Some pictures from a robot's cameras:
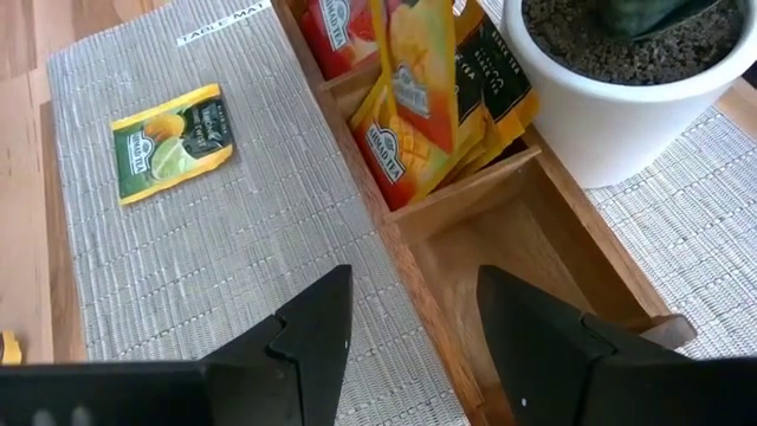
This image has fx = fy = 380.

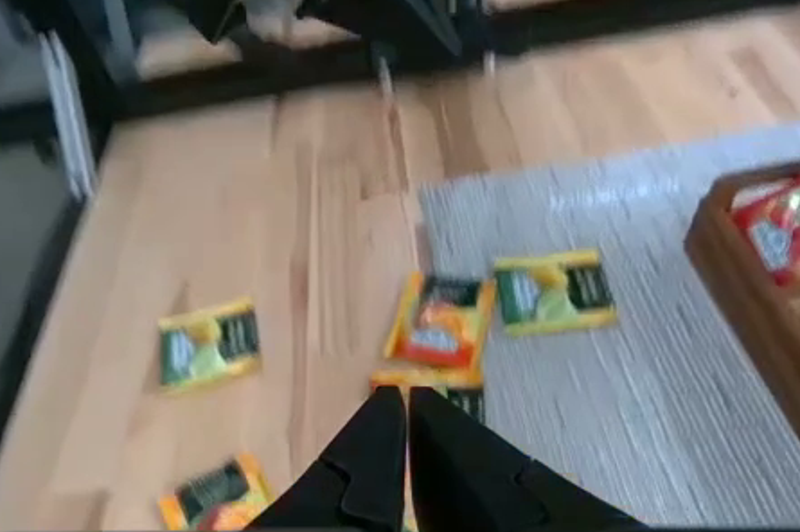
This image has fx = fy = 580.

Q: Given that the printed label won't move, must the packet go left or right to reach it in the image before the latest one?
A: right
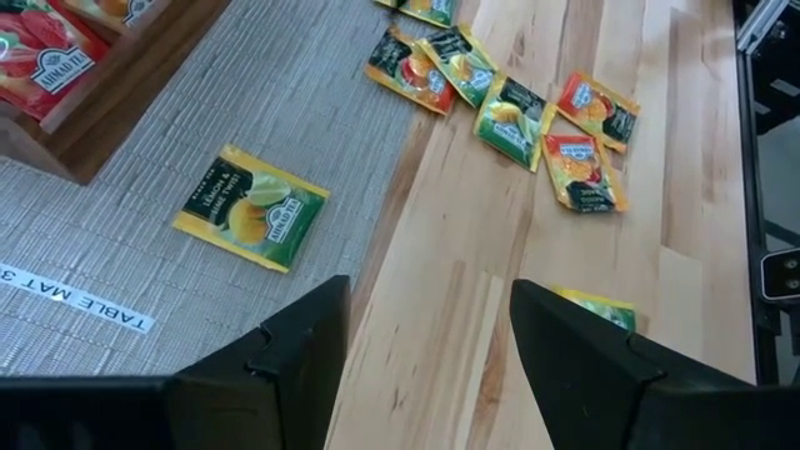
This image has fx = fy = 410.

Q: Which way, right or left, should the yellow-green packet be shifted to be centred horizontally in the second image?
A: left
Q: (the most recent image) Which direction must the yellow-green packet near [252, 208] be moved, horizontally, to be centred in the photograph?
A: right
